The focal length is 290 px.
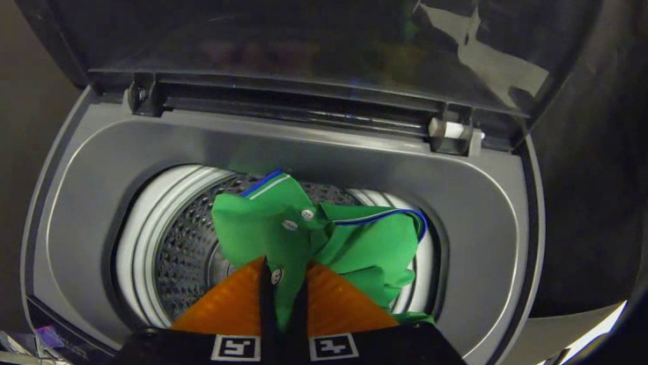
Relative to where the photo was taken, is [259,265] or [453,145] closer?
[259,265]

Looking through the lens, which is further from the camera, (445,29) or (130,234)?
(130,234)

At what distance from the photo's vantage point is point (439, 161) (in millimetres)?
196

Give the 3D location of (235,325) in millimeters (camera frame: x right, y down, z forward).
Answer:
(-28, 59, 86)

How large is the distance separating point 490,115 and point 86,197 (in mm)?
336

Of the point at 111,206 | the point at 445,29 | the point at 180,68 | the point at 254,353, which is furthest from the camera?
the point at 111,206

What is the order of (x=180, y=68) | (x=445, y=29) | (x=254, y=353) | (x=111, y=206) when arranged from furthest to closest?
1. (x=111, y=206)
2. (x=180, y=68)
3. (x=445, y=29)
4. (x=254, y=353)

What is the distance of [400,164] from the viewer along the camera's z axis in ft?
0.676

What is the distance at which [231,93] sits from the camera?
7.50 inches

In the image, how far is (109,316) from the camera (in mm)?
173

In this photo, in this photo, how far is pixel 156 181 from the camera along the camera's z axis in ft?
0.821

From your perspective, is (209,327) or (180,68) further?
(180,68)

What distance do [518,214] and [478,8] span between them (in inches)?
6.28

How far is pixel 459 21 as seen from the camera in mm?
117

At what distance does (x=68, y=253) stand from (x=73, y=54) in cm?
19.9

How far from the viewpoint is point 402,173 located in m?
0.217

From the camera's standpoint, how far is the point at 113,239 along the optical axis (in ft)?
0.745

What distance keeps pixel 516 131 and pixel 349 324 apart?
0.199 metres

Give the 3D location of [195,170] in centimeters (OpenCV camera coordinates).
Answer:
(-12.0, -1.0, 25.4)

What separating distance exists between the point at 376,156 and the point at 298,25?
0.113m

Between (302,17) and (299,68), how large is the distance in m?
0.040

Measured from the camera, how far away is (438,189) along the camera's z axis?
22.8 centimetres

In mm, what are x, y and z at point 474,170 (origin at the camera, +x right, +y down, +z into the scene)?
(111, -6, 192)
